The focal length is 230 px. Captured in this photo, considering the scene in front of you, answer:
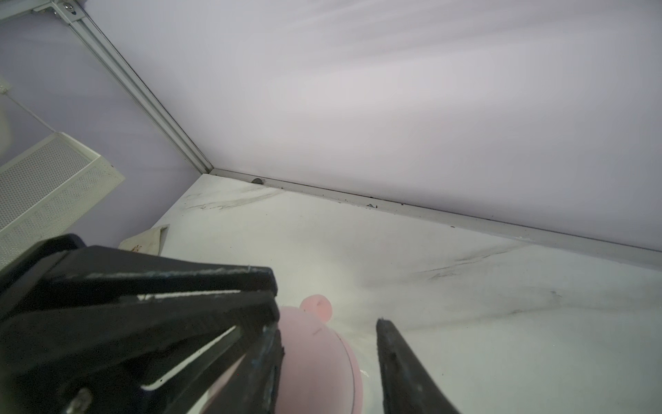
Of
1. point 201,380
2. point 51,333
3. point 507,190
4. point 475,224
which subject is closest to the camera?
point 51,333

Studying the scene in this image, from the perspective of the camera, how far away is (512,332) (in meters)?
0.220

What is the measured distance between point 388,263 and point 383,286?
0.030m

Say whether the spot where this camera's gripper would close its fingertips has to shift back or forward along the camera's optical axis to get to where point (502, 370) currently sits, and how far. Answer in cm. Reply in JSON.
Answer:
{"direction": "forward", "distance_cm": 11.0}

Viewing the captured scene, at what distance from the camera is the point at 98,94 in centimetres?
47.9

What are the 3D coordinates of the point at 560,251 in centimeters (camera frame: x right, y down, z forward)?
(24.9, 4.9, 24.6)

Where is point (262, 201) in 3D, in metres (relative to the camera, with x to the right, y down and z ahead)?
(-0.129, -0.002, 0.469)

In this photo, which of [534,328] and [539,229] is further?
[539,229]

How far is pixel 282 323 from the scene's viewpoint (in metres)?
0.127

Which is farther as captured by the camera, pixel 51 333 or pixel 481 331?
pixel 481 331

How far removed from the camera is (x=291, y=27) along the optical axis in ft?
0.845

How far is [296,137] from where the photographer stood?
391 millimetres

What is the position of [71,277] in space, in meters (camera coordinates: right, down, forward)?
(-0.091, 0.025, 0.082)

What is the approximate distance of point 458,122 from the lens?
0.243 metres

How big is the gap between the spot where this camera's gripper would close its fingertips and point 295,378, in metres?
0.036

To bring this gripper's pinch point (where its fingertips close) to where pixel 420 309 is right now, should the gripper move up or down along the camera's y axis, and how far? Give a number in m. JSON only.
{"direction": "down", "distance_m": 0.060}

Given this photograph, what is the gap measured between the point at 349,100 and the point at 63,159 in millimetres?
538

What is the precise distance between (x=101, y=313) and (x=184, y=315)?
0.023 metres

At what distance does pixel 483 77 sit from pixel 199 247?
49.0cm

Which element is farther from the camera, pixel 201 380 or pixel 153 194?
pixel 153 194

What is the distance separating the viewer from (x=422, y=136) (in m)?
0.275

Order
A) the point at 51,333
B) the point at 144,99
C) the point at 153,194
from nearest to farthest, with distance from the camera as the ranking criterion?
the point at 51,333
the point at 144,99
the point at 153,194

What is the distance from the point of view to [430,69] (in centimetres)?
22.0

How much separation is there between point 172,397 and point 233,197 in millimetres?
458

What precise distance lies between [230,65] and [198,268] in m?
0.341

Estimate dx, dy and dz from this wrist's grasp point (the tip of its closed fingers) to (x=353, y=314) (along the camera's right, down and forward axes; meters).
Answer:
(0.031, 0.075, 0.182)

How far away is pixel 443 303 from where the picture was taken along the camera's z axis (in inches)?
9.96
